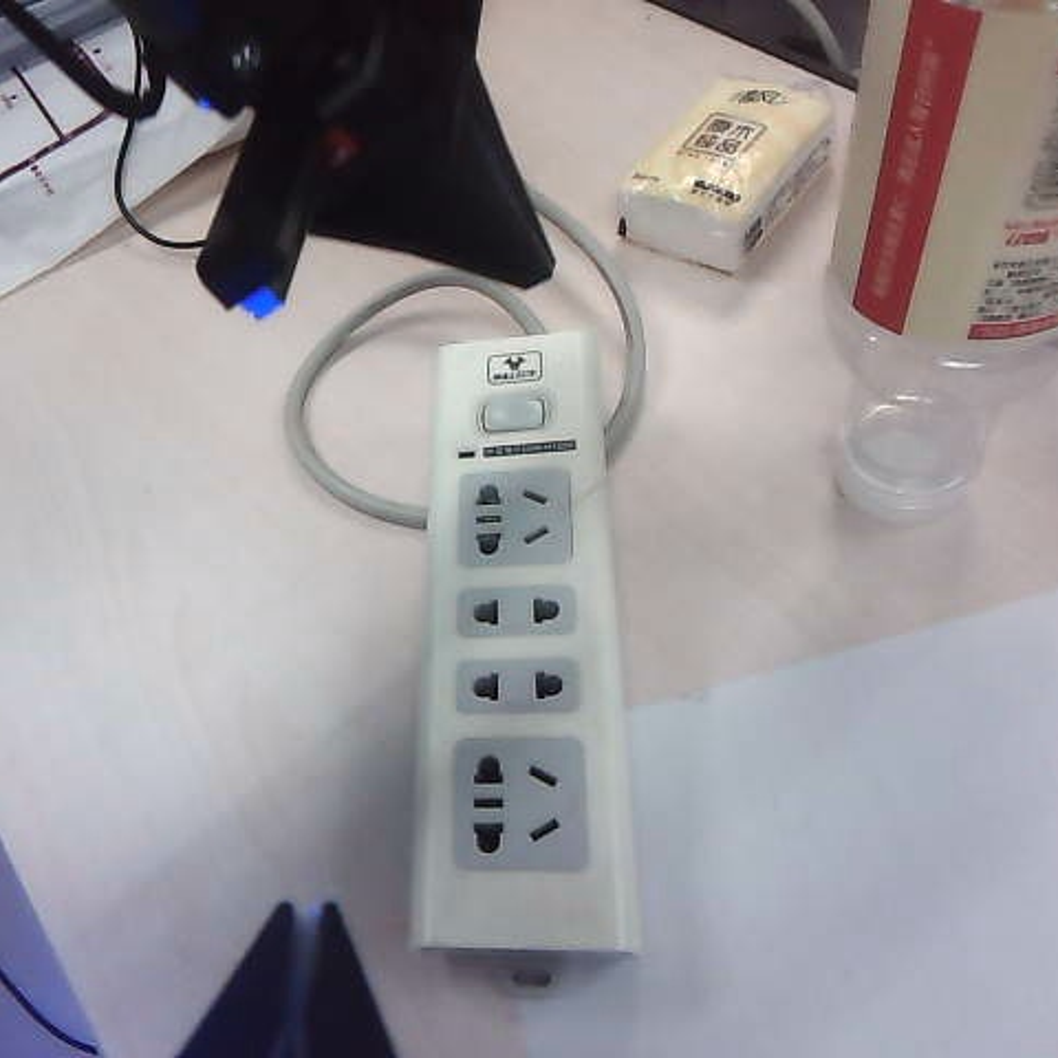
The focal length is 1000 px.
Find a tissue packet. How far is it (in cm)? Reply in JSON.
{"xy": [728, 144], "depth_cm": 39.1}
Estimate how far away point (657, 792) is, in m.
0.29
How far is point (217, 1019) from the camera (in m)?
0.08
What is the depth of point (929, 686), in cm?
29.2
